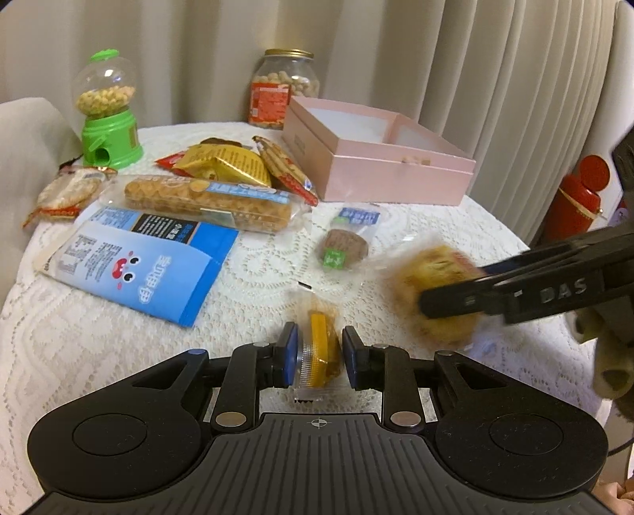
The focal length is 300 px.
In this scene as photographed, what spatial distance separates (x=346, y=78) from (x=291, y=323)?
53.4 cm

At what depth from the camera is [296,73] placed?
0.419 metres

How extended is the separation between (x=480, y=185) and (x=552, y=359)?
25.76 inches

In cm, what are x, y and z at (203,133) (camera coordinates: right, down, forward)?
(-17.5, -19.8, 39.7)

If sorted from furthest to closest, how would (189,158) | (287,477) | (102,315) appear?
(189,158), (102,315), (287,477)

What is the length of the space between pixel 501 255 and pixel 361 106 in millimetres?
313

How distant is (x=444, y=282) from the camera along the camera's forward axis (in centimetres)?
14.8

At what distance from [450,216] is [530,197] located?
908 millimetres

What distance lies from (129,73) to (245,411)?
37.3 cm

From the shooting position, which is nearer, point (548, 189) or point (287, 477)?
point (287, 477)

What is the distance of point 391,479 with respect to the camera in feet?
0.140

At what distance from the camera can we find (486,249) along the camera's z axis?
0.948 feet

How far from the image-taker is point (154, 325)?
0.153m

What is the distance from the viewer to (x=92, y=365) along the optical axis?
122mm

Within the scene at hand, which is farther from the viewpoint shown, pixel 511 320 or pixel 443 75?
pixel 443 75

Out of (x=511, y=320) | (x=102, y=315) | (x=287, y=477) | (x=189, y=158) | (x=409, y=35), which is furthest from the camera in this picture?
(x=409, y=35)

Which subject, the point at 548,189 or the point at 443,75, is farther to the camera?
the point at 548,189

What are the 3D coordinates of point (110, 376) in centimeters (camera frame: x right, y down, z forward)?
(-11.2, 6.1, 12.2)

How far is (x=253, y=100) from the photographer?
0.439 m

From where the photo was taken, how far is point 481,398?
0.062m

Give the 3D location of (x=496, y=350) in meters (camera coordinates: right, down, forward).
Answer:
(0.132, 0.064, 0.181)

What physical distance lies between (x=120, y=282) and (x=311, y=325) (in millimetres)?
121

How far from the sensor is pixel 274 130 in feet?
1.475
